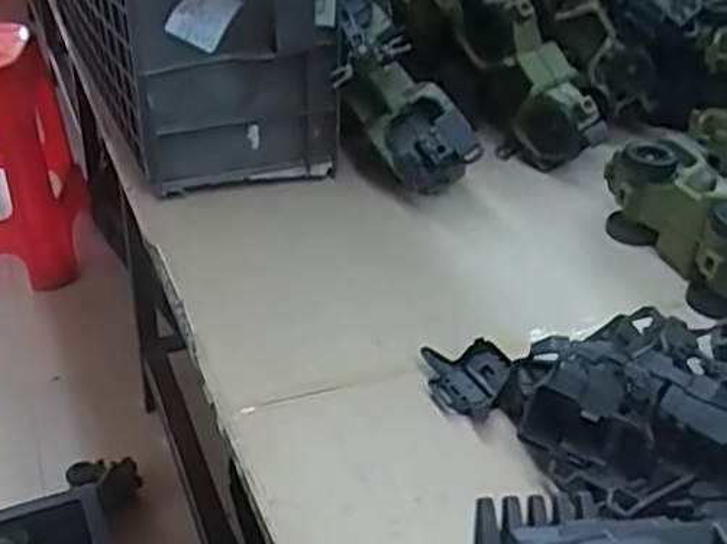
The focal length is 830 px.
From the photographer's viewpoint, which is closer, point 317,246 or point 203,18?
point 203,18

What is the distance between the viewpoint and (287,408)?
20.51 inches

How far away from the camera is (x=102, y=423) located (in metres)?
1.547

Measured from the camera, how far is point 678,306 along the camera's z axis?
2.088ft

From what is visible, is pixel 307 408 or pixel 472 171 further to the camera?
pixel 472 171

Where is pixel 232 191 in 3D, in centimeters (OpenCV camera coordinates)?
(-11.7, -7.2, 74.9)

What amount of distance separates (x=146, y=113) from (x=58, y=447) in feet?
3.584

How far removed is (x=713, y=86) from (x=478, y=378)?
0.501 m

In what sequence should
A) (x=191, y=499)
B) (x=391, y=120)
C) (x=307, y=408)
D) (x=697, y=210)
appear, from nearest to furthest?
(x=307, y=408) < (x=697, y=210) < (x=391, y=120) < (x=191, y=499)

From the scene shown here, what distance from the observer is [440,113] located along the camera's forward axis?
72.2cm

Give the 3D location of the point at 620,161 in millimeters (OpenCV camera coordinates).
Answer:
(225, -97, 721)

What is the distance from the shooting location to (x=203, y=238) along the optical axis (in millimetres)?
767

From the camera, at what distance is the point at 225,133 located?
2.352 feet

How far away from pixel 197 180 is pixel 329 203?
0.126m

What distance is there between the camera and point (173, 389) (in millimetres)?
1470

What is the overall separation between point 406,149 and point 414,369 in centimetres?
24.9

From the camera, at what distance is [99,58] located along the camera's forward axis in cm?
80.9

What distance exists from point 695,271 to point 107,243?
145.1cm

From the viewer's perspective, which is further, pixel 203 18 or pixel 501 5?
pixel 501 5

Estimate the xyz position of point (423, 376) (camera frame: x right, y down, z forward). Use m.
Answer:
(0.038, 0.067, 0.530)

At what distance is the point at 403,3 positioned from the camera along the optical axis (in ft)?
2.596

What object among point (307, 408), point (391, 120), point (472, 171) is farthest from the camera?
point (472, 171)

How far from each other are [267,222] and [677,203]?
1.186ft
